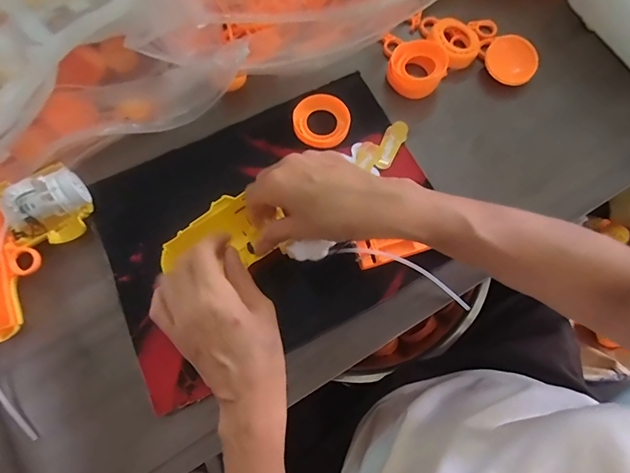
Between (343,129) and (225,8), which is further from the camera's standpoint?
(343,129)

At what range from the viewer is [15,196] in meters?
0.352

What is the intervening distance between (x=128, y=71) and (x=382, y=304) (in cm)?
36.8

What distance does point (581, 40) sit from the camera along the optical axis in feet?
1.541

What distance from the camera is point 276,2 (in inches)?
13.74

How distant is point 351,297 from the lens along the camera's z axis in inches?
14.38

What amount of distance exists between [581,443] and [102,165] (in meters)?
0.471

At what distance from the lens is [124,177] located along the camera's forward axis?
404mm

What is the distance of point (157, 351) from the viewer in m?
0.353

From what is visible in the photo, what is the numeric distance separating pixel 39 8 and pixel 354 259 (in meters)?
0.365

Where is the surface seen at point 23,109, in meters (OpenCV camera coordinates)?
(-0.260, -0.113, 0.358)

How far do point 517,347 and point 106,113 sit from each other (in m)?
0.510

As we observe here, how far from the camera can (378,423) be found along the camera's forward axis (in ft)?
1.367

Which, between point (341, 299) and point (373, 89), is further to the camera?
point (373, 89)

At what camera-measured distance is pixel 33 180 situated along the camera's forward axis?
36.4 cm

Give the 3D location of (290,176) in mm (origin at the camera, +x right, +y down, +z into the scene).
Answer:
(-18, -44, 293)

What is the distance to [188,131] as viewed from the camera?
0.456 meters

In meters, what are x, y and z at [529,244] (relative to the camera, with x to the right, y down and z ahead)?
(0.148, 0.006, 0.276)

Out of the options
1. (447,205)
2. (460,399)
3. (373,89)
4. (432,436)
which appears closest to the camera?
(447,205)

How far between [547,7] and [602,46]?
0.082m

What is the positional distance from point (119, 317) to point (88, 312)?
3.0cm

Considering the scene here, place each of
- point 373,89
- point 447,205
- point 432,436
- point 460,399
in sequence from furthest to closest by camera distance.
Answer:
point 373,89
point 460,399
point 432,436
point 447,205
